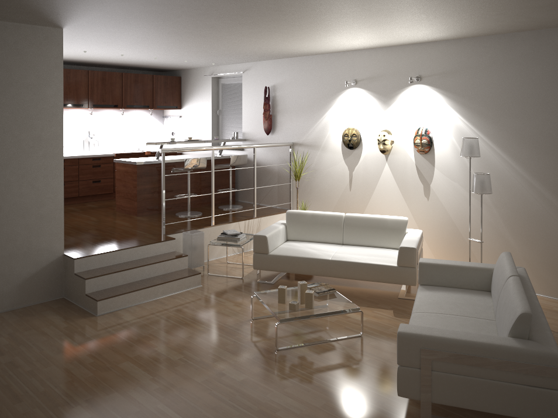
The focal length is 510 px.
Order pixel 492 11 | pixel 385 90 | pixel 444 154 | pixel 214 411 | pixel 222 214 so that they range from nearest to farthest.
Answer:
1. pixel 214 411
2. pixel 492 11
3. pixel 444 154
4. pixel 385 90
5. pixel 222 214

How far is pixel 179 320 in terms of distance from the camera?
4992mm

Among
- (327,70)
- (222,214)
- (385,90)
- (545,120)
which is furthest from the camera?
(222,214)

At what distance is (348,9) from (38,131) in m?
3.30

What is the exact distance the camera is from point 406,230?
5915mm

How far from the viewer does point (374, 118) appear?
670cm

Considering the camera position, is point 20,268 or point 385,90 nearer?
point 20,268

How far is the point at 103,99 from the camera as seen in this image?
8.63 m

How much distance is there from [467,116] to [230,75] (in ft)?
14.2

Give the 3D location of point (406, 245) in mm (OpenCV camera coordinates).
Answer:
(1287, 365, 5295)

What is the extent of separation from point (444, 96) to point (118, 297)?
422cm

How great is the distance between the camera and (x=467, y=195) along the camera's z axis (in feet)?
19.6

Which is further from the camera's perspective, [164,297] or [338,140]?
[338,140]

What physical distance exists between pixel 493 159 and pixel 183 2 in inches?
149

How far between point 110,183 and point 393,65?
17.4ft

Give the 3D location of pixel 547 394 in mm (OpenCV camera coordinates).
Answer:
(1481, 1011, 3015)

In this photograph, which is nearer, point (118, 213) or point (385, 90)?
point (385, 90)

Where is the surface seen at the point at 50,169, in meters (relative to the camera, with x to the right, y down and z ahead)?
(-2.34, -0.41, 5.29)

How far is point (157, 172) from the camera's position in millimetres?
7648

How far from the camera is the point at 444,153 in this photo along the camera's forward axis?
608 centimetres

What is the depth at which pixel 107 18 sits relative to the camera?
456 centimetres

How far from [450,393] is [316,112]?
4892mm

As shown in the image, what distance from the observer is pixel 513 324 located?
3165 mm
